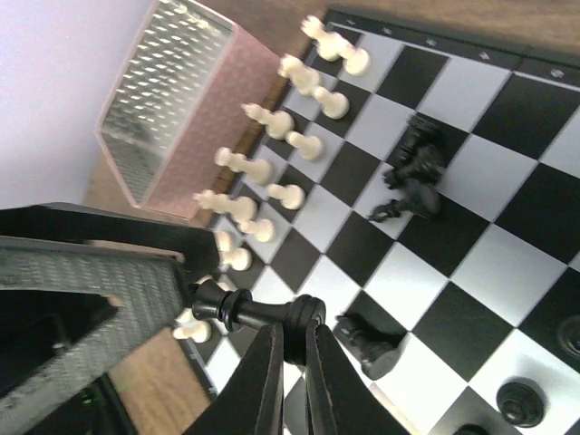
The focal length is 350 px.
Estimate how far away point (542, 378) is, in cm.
13.5
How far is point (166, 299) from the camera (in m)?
0.089
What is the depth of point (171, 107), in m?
0.405
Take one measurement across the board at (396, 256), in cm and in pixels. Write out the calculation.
True size: about 21.5 cm
Edge pixels: (396, 19), (396, 411)
Size in pixels = 411 - 19 = 392 px
